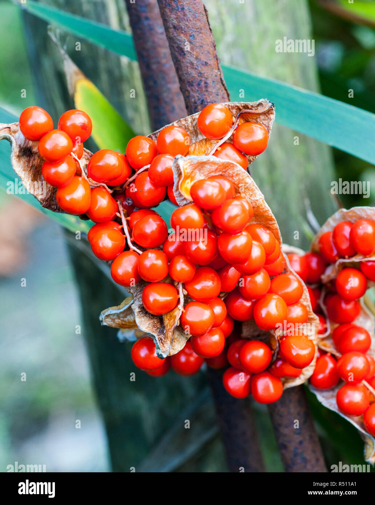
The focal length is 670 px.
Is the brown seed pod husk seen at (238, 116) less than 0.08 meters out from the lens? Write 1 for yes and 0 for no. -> 0
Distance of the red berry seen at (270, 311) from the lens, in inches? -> 6 inches
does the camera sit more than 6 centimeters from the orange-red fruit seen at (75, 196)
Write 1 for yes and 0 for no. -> 1
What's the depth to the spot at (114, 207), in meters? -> 0.16 meters
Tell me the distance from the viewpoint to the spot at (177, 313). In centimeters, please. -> 15 centimeters
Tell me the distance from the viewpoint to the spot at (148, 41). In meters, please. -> 0.19 meters
